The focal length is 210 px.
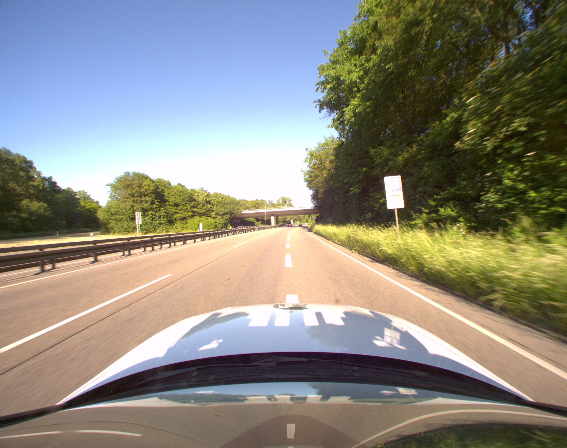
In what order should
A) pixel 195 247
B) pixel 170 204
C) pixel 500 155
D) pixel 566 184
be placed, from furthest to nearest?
pixel 170 204 → pixel 195 247 → pixel 500 155 → pixel 566 184

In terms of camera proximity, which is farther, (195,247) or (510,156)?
(195,247)

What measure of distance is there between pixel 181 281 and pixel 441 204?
11.2 metres

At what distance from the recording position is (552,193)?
5497 mm

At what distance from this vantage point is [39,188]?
6094 centimetres

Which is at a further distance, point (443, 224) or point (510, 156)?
point (443, 224)

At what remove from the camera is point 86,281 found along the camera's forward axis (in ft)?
18.8

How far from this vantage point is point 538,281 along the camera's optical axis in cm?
317

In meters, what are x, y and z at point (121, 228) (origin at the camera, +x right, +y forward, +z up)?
(-39.76, 50.69, -1.42)

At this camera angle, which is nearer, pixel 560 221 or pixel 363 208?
pixel 560 221

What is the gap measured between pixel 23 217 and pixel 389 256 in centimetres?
7477

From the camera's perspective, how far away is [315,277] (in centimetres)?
601

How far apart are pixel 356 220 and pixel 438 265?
1753cm

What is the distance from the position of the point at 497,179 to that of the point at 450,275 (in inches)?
202

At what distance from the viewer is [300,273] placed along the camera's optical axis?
6.48 metres

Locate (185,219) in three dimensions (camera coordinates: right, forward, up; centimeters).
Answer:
(-3154, 6535, 85)

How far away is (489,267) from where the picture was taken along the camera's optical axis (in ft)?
11.6

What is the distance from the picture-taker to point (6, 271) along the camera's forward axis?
779 cm

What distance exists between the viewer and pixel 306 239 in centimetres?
1950

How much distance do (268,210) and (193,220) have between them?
84.5 feet

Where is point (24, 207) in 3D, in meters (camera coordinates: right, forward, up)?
(-62.33, 50.30, 3.53)

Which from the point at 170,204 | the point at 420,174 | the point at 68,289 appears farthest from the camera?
the point at 170,204

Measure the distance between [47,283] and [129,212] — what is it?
58395 mm
